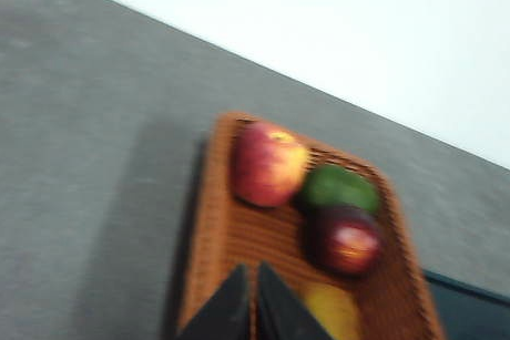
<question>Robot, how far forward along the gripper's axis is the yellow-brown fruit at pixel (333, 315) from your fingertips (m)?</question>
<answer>0.174</answer>
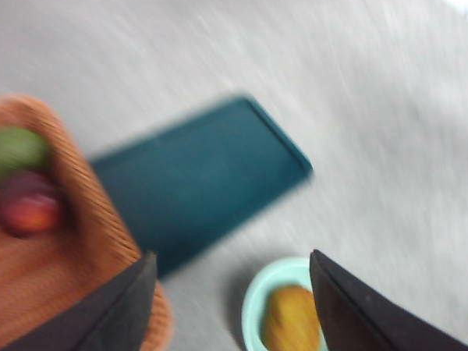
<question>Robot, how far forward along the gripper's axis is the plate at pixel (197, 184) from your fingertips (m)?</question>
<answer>0.294</answer>
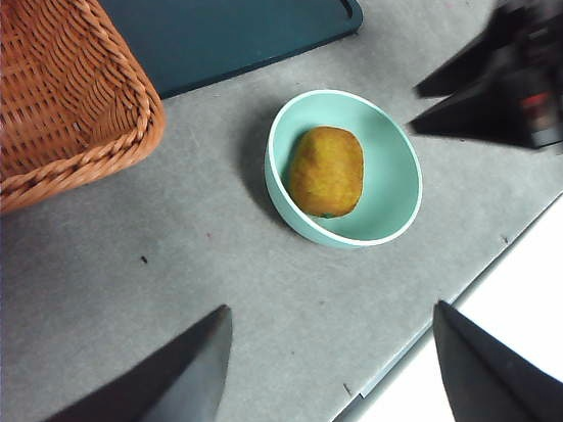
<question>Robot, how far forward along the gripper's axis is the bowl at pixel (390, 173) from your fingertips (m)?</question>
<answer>0.253</answer>
